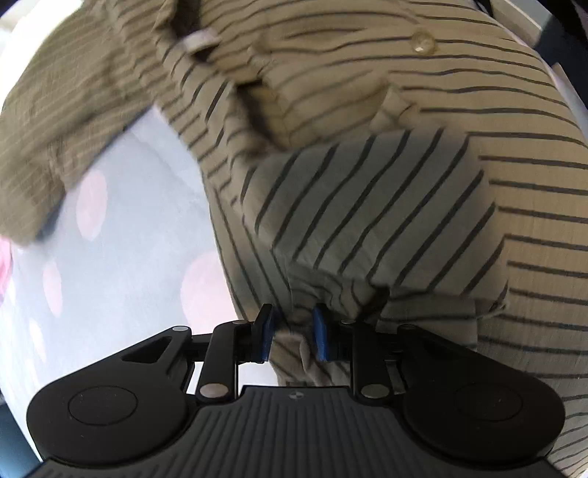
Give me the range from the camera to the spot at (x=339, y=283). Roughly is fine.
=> 12 centimetres
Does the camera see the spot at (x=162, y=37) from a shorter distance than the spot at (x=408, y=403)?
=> Nope
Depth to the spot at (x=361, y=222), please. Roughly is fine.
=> 10 centimetres
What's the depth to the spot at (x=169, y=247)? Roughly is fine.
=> 17 centimetres
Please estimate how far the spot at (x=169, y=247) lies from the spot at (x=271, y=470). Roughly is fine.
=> 16 centimetres
